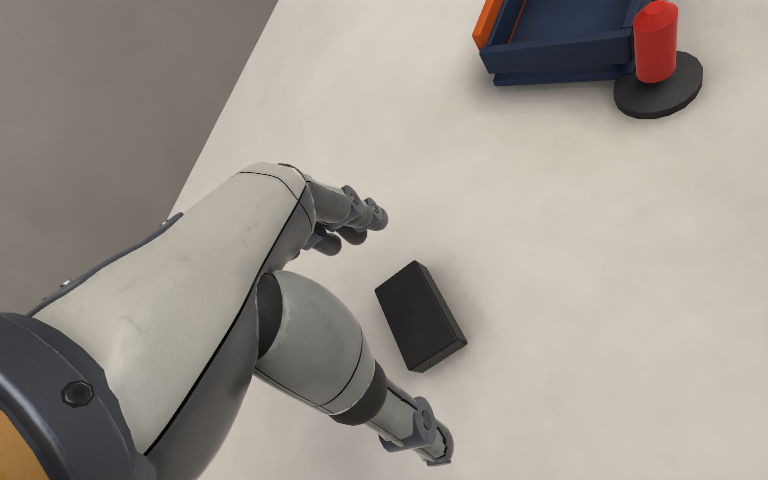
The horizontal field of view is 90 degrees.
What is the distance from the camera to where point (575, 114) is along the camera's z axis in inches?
12.01

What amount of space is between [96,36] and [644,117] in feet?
5.729

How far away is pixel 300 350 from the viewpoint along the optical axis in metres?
0.097

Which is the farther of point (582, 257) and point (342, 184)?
point (342, 184)

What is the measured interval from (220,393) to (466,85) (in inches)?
14.65

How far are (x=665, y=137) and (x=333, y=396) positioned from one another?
28.1 centimetres

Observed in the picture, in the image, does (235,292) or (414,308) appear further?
(414,308)

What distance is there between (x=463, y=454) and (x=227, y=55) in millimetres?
1905

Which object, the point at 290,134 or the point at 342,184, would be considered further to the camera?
the point at 290,134

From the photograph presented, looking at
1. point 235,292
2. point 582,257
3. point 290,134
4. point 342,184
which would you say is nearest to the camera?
point 235,292

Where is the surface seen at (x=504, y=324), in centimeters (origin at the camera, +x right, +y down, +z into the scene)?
(8.7, 6.1, 27.7)

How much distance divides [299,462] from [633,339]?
0.906 feet

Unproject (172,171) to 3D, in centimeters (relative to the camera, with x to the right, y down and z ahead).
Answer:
(-90.1, -29.2, 164.4)

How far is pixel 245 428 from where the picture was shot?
1.241 ft

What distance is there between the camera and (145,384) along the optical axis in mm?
65

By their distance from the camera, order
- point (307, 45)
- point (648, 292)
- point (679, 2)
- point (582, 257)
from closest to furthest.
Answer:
point (648, 292), point (582, 257), point (679, 2), point (307, 45)

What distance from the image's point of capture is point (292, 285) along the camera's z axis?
100mm

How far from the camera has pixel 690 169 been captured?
248 mm

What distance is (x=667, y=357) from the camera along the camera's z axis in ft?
0.723

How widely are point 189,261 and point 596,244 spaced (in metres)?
0.259

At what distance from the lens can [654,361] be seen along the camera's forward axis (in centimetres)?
22.3

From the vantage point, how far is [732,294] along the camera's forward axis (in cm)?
21.5

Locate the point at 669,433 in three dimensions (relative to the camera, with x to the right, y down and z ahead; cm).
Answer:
(15.4, 10.5, 20.9)
